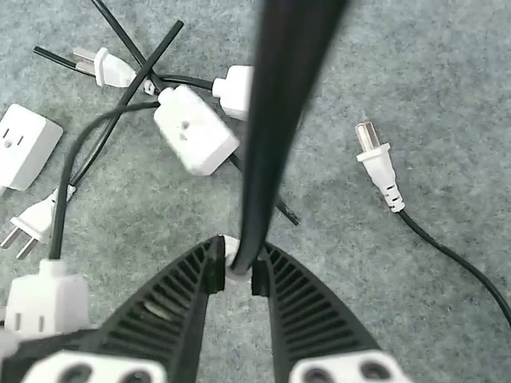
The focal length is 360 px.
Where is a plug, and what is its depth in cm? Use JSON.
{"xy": [196, 133], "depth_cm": 20.9}
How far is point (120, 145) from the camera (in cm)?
23.8
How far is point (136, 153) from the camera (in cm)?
23.5
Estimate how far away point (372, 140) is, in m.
0.20
